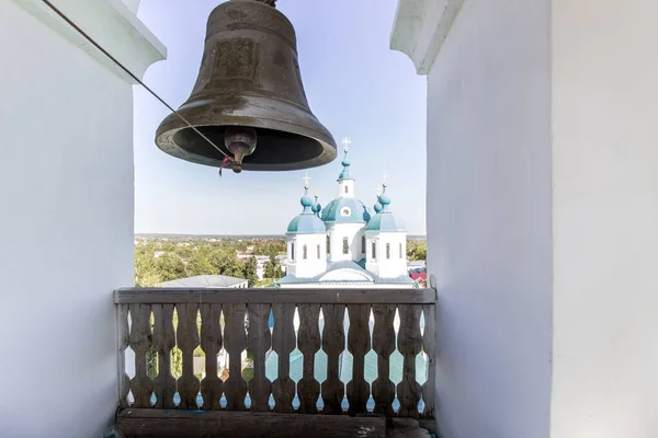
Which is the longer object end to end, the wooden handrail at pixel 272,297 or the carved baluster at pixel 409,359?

bigger is the wooden handrail

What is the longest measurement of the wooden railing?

It comes to about 2.06 meters.

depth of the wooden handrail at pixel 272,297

It's about 2.35 meters away.

